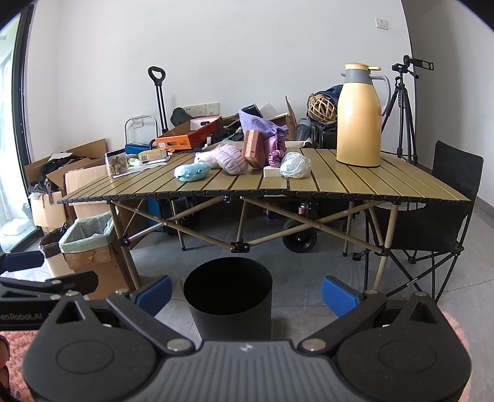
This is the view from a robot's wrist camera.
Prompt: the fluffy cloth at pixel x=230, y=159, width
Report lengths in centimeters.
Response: My estimate is 5.9 centimeters.

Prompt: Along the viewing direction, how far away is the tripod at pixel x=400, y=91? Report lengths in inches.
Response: Estimated at 36.3 inches.

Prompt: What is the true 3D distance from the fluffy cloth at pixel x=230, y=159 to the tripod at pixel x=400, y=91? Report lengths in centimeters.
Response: Just about 114.5 centimeters.

